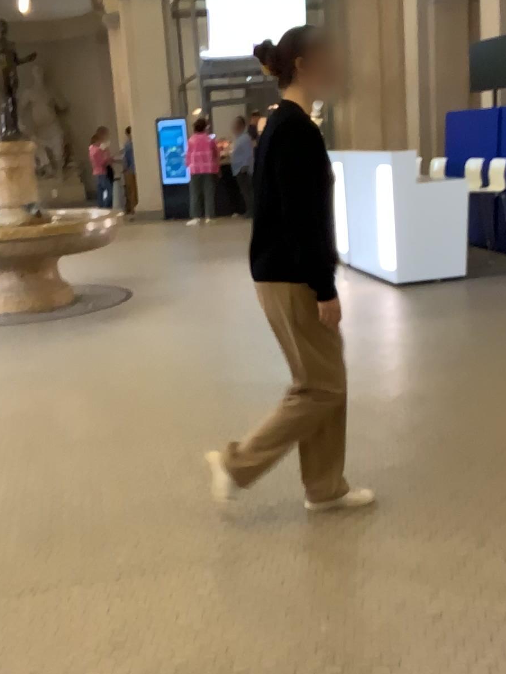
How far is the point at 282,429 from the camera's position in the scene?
10.5ft

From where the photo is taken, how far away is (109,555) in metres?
3.15

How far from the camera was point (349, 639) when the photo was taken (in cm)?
255

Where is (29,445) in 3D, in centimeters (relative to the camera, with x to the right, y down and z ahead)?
(-108, 52, 432)

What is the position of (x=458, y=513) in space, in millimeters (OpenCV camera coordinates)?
(748, 640, 3309)

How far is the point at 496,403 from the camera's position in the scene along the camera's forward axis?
452cm

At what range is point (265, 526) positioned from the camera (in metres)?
3.29

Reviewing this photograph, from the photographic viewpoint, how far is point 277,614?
2.70 m

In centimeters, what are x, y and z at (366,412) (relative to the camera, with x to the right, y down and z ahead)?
(57, 38, 455)

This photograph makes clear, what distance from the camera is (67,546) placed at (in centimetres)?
323

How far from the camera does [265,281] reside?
3.07 meters

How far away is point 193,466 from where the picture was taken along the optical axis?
3.93m
